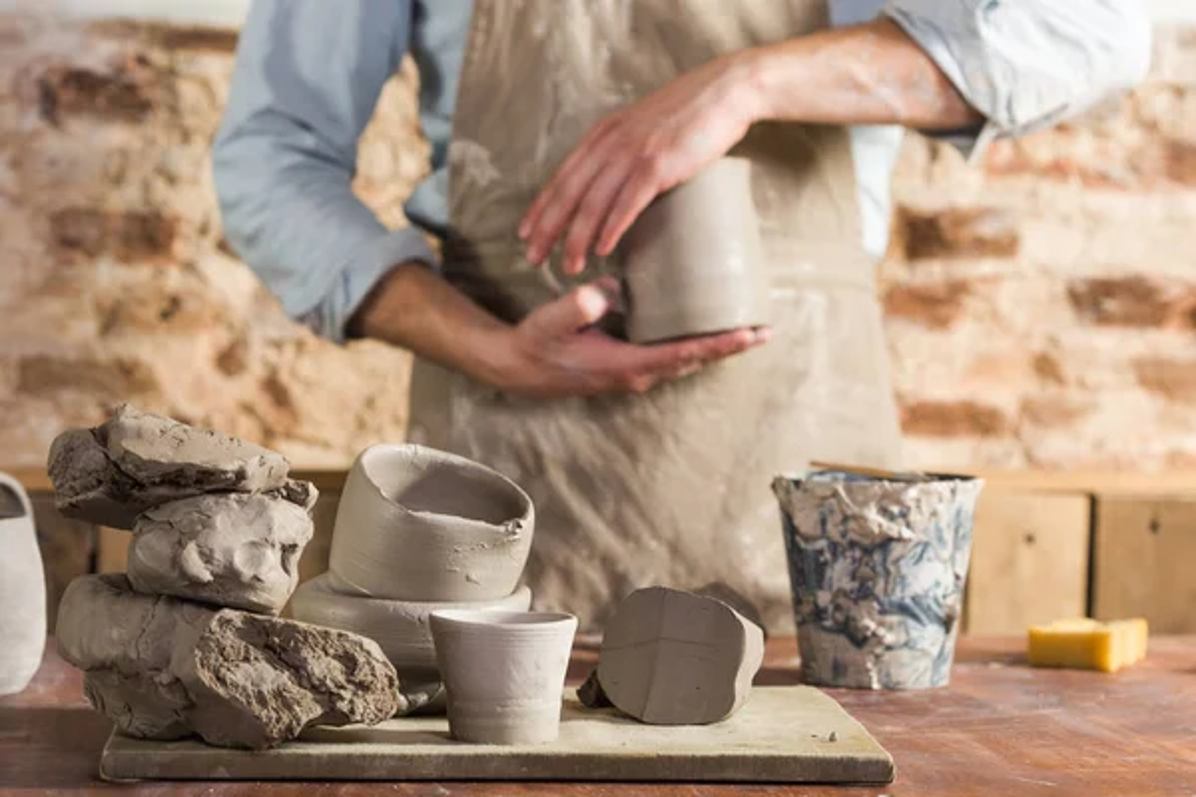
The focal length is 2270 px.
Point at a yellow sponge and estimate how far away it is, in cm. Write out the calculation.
Position in the image: (1089, 644)
Edges: (1031, 646), (1145, 642)
Apparent size = √((1145 - 1031)² + (646 - 642)²) = 114 px
Physical size ≈ 8.4 cm
Distance from the camera = focal length · physical size / apparent size = 2270 · 8.4 / 114 = 167.3 cm
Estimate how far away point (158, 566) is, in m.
1.280
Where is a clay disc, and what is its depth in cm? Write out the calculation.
Position in the image: (678, 658)
Edges: (600, 654), (760, 660)
Apparent size = √((760 - 600)² + (660 - 654)²) = 160 px
Physical size ≈ 9.6 cm
Distance from the camera = focal length · physical size / apparent size = 2270 · 9.6 / 160 = 136.2 cm
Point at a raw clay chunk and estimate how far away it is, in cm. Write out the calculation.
Position in the image: (218, 668)
Edges: (58, 640), (397, 700)
Apparent size = √((397 - 58)² + (700 - 640)²) = 344 px
Physical size ≈ 19.3 cm
Distance from the camera = focal length · physical size / apparent size = 2270 · 19.3 / 344 = 127.4 cm
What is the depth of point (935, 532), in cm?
154.4
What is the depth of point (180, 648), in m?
1.269
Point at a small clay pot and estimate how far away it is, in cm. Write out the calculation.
Position in the image: (391, 626)
Edges: (292, 606), (525, 610)
Apparent size = √((525 - 292)² + (610 - 606)²) = 233 px
Physical size ≈ 14.0 cm
Distance from the camera = focal length · physical size / apparent size = 2270 · 14.0 / 233 = 136.4 cm
